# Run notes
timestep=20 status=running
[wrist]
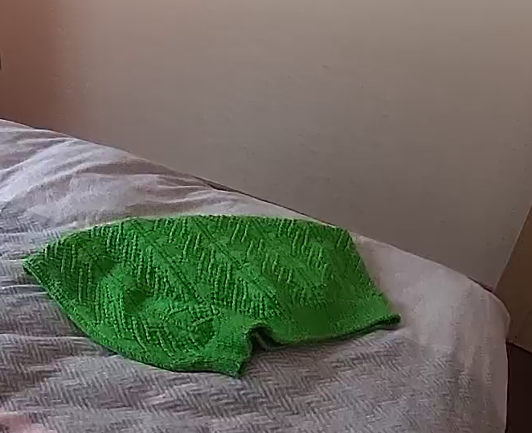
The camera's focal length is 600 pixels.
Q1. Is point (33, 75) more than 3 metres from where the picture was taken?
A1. no

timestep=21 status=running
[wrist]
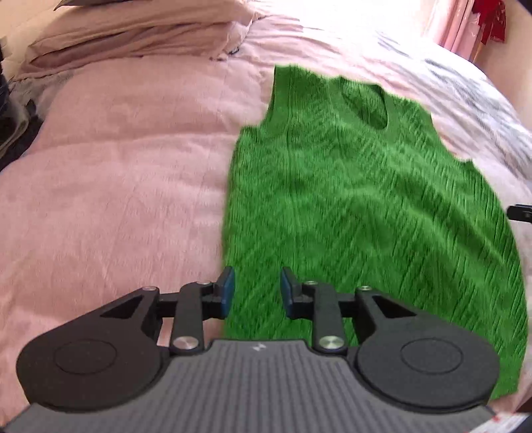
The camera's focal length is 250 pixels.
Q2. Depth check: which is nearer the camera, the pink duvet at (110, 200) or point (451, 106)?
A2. It looks like the pink duvet at (110, 200) is nearer.

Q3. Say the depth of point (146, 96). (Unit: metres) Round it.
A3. I'd say 0.4 metres.

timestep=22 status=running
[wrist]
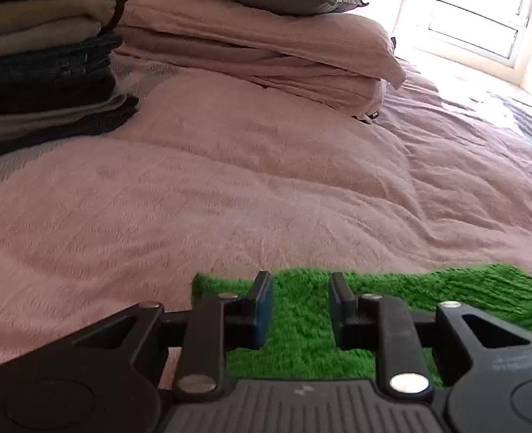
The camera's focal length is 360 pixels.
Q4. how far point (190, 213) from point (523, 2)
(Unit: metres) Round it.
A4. approx 2.8 metres

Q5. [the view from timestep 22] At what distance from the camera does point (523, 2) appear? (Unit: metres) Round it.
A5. That's 1.8 metres.

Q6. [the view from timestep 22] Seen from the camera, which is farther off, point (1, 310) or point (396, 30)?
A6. The more distant is point (396, 30).

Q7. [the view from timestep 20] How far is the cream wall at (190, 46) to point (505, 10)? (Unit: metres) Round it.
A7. The distance is about 0.9 metres.

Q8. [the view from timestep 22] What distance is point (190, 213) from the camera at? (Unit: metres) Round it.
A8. 0.3 metres or so.

